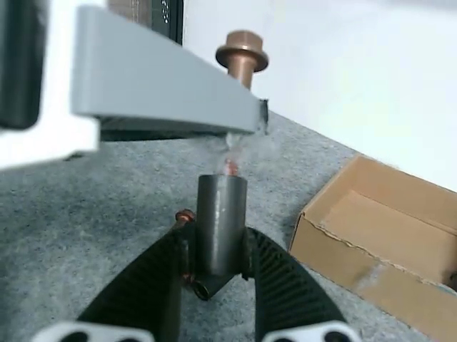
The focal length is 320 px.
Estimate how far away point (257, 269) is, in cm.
10.2
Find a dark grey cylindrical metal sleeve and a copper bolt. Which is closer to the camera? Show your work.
Dark grey cylindrical metal sleeve: pixel (221, 201), depth ≈ 10.5 cm
Copper bolt: pixel (241, 55), depth ≈ 12.8 cm
Depths: 10.5 < 12.8
Closer: dark grey cylindrical metal sleeve
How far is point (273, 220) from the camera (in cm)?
33.7
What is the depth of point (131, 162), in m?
0.397
